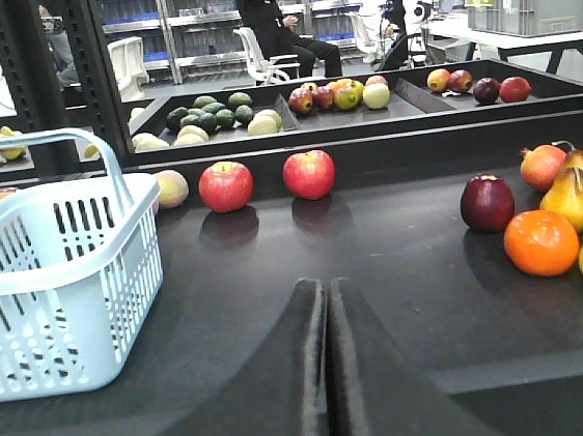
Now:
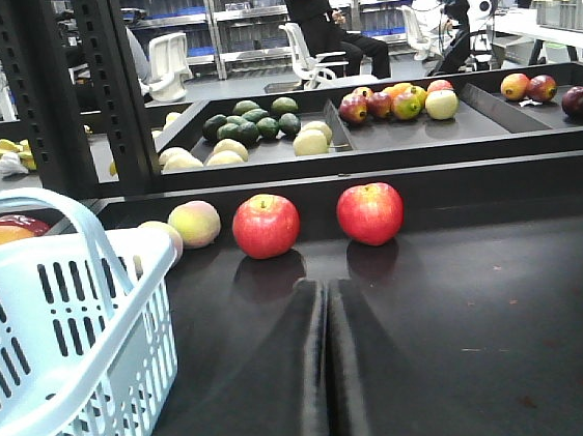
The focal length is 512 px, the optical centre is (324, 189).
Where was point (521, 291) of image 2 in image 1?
[418, 220]
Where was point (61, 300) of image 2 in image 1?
[71, 231]
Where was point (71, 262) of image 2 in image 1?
[79, 201]
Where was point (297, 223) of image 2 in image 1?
[251, 183]
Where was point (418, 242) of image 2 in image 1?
[347, 196]
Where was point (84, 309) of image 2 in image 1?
[89, 237]
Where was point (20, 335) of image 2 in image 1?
[40, 257]
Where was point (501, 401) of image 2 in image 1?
[392, 279]
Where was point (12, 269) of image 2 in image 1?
[33, 207]
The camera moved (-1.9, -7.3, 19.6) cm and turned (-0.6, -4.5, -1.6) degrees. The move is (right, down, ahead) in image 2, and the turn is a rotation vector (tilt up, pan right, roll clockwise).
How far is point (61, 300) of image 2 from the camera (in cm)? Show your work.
In image 1: (71, 231)
Lens distortion: small
Corrected for the turn = (71, 231) rotated by (0.6, 4.5, 1.6) degrees = (118, 218)
Disparity in y = 218 - 300 = -82 px
Pixels from centre = 218 - 189 = 29 px
Depth = (focal length · move down - pixels from centre · move ahead) / disparity = (512 · (-7.3) - 29 · 19.6) / (-82) = (-3737.6 - 568.4) / (-82) = -4306 / (-82) = 52.5 cm
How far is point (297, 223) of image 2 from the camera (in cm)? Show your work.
In image 1: (251, 183)
Lens distortion: small
Corrected for the turn = (251, 183) rotated by (0.6, 4.5, 1.6) degrees = (292, 176)
Disparity in y = 176 - 223 = -47 px
Pixels from centre = 176 - 189 = -13 px
Depth = (focal length · move down - pixels from centre · move ahead) / disparity = (512 · (-7.3) - (-13) · 19.6) / (-47) = (-3737.6 - (-254.8)) / (-47) = -3482.8 / (-47) = 74.1 cm
